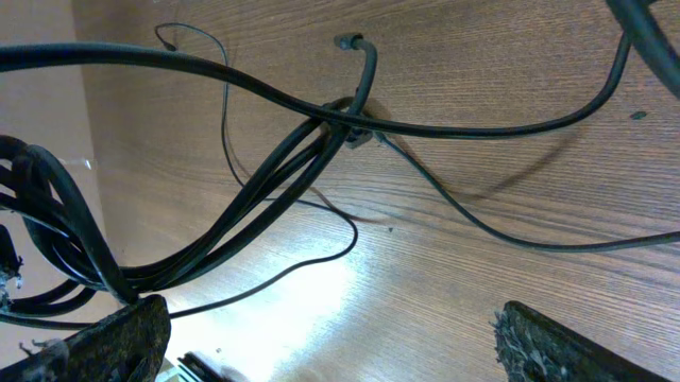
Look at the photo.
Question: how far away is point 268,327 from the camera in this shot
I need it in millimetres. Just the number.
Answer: 436

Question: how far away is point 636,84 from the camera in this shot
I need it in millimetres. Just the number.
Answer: 180

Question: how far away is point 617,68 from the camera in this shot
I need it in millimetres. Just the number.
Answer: 184

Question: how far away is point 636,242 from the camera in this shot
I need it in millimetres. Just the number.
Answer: 191

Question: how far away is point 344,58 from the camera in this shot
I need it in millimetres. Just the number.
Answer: 296

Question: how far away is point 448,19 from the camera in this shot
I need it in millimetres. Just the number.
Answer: 236

